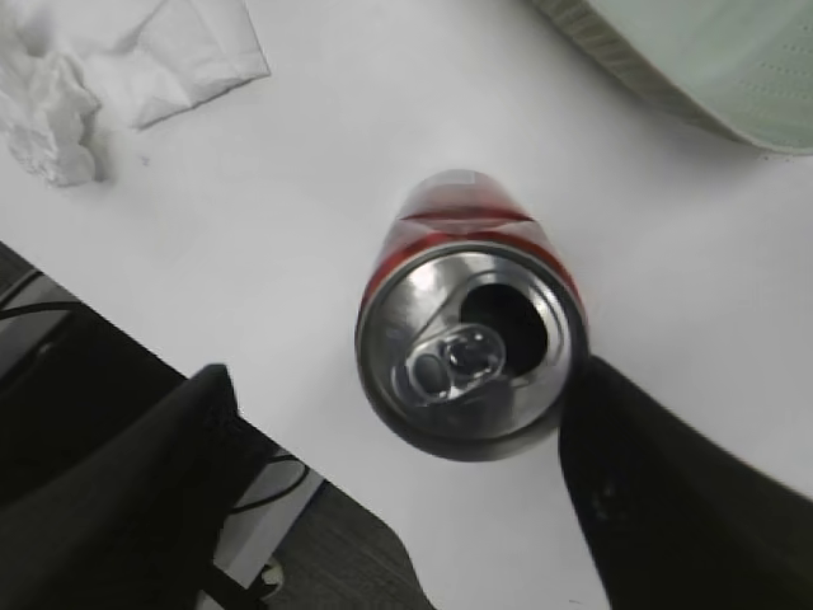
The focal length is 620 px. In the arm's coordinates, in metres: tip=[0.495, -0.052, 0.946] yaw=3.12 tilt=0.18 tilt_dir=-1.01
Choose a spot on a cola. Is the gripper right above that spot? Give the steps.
Cola: pixel (470, 342)
Going straight down, the gripper lands at: (409, 375)
Gap right in the picture ≈ 0.014 m
Gap up in the picture ≈ 0.008 m
Picture right, in the arm's axes = (cos(yaw), sin(yaw)) = (cos(3.12), sin(3.12)) = (-1.000, 0.022)
Picture up, in the arm's axes = (-sin(yaw), cos(yaw)) = (-0.022, -1.000)
Move = gap right × picture right + gap up × picture up = 0.014 × (-1.000, 0.022) + 0.008 × (-0.022, -1.000) = (-0.014, -0.008) m
Target = tip + move = (0.495, -0.052) + (-0.014, -0.008) = (0.481, -0.060) m
Distance to move = √((-0.014)² + (-0.008)²) = 0.016 m
Lined up (within 0.02 m)? 0.016 < 0.02, so yes
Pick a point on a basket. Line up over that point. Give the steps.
Basket: pixel (713, 51)
Going straight down, the gripper lands at: (409, 375)
Gap right in the picture ≈ 0.109 m
Gap up in the picture ≈ 0.077 m
Picture right, in the arm's axes = (cos(yaw), sin(yaw)) = (cos(3.12), sin(3.12)) = (-1.000, 0.022)
Picture up, in the arm's axes = (-sin(yaw), cos(yaw)) = (-0.022, -1.000)
Move = gap right × picture right + gap up × picture up = 0.109 × (-1.000, 0.022) + 0.077 × (-0.022, -1.000) = (-0.111, -0.075) m
Target = tip + move = (0.495, -0.052) + (-0.111, -0.075) = (0.384, -0.127) m
Distance to move = √((-0.111)² + (-0.075)²) = 0.134 m
Lined up already (within 0.02 m)? 0.134 ≥ 0.02, so no
